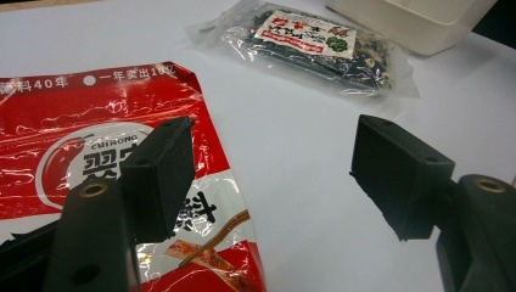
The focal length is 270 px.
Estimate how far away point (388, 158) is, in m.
0.09
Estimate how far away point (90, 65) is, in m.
0.27
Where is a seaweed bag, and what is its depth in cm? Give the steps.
Location: (269, 32)
Edge pixels: (219, 17), (411, 81)
Size in the image = √((411 - 219)² + (81 - 17)²) = 202 px
Real size ≈ 26.9 cm
Distance = focal length × real size / size in the image = 270 × 26.9 / 202 = 36.0 cm
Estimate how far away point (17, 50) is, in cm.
26.9
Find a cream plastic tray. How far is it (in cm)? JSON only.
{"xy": [427, 24], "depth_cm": 36.2}
